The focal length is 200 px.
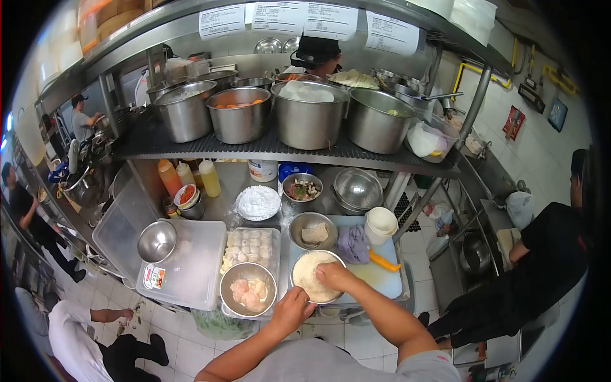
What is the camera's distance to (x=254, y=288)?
50.3 cm

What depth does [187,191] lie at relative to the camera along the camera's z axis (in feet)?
2.291

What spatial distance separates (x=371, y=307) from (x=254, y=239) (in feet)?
1.373

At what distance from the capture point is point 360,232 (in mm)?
668

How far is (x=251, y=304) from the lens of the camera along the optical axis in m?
0.466

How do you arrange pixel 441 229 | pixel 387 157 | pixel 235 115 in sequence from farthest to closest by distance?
pixel 441 229, pixel 387 157, pixel 235 115

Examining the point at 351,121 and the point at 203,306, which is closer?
the point at 351,121

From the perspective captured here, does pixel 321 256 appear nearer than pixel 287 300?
No

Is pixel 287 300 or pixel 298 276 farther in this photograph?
pixel 298 276

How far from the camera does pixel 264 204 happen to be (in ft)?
2.458

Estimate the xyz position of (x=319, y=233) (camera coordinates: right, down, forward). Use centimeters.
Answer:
(7.1, 13.6, 66.6)

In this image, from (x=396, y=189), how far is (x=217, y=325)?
109.1 centimetres

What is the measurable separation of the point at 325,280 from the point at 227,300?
0.894 feet

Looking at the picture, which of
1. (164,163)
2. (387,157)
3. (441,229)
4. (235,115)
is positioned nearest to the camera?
(235,115)

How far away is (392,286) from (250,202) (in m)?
0.617

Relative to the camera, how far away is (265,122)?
40.3cm

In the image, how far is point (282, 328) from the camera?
348 mm

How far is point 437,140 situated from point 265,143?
0.378 m

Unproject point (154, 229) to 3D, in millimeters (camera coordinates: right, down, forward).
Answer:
(-470, 117, 499)

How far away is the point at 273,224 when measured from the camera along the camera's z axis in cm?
76.1

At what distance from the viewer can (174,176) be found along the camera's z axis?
0.702 meters

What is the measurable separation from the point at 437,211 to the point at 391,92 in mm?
1923

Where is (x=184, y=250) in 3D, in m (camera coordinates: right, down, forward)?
(-0.373, 0.187, 0.542)
